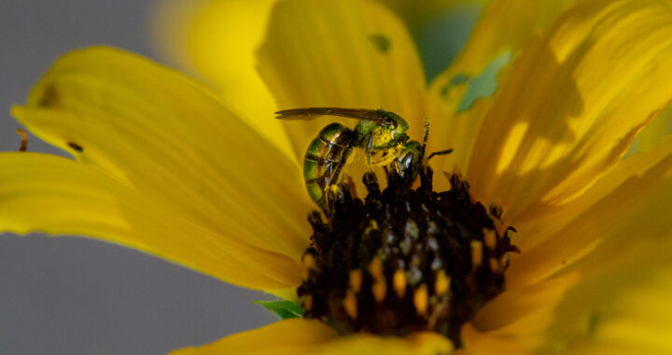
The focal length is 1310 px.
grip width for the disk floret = 1.2 centimeters
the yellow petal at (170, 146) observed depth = 8.5 centimeters
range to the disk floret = 7.8 centimeters
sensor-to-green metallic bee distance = 8.6 centimeters
